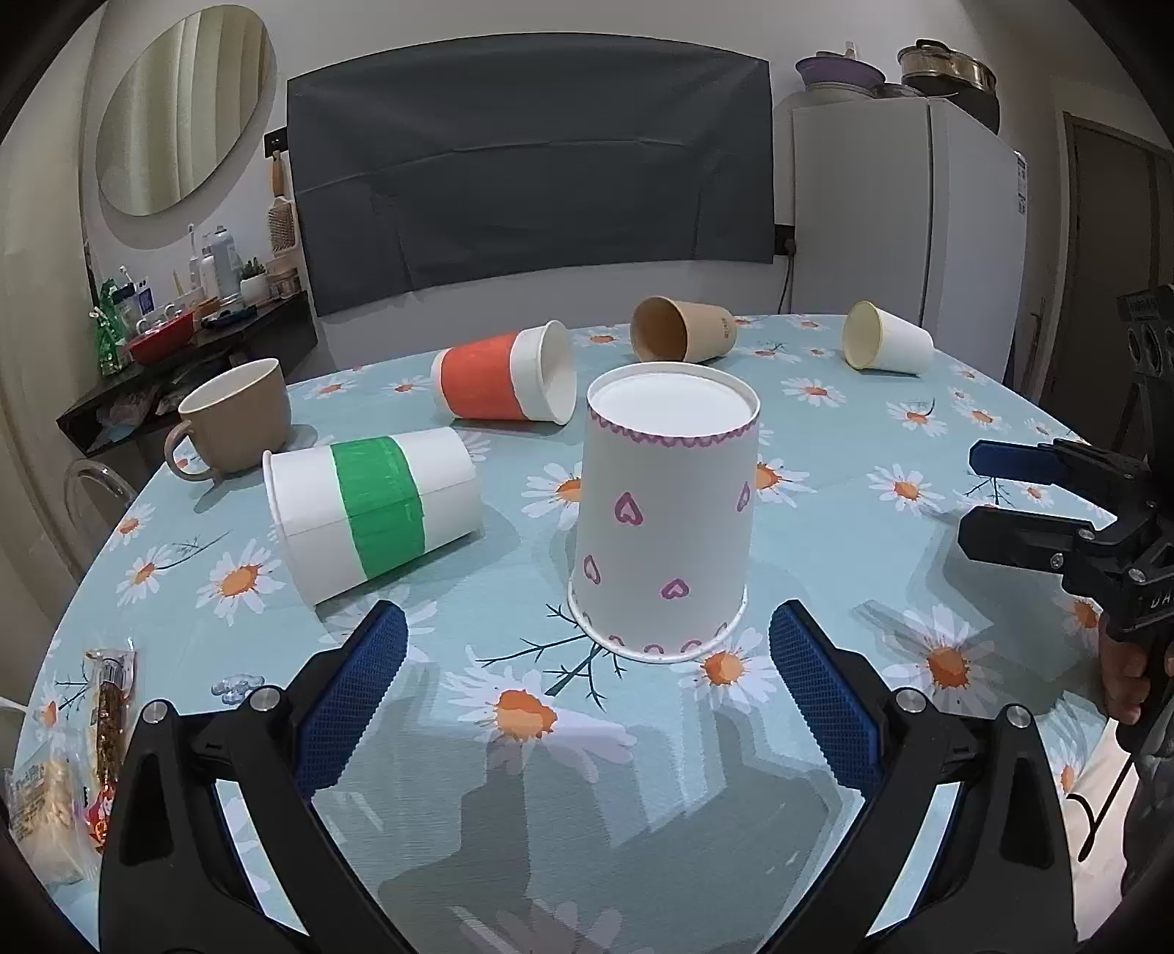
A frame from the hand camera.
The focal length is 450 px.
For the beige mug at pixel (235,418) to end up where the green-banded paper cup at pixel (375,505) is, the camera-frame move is 174 mm right, 55 mm down and 92 mm back.
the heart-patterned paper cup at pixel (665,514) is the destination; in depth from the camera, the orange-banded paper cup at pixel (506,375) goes closer
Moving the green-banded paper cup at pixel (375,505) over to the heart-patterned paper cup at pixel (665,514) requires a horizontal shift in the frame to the right.
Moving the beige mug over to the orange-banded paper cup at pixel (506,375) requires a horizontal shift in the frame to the right.
